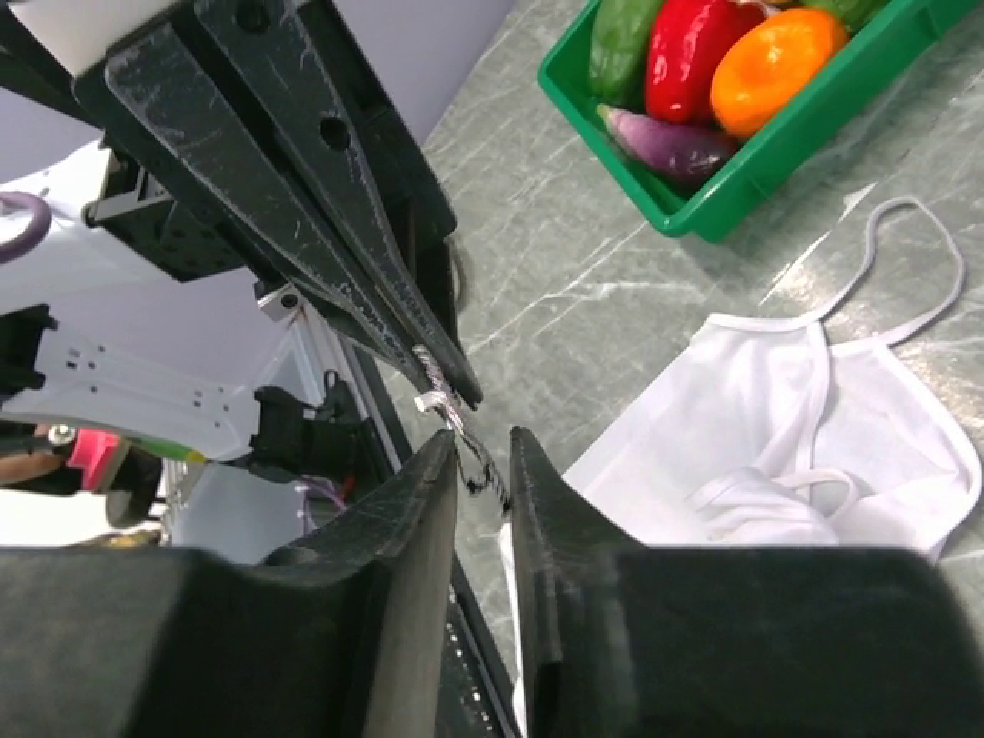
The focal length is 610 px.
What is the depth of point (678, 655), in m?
0.03
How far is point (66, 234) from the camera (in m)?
0.29
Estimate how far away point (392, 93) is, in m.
0.75
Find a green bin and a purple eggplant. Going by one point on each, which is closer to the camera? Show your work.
Green bin: at (907, 26), depth ~ 34.1 cm
Purple eggplant: at (684, 154), depth ~ 42.3 cm
Depths: 34.1 < 42.3
Answer: green bin
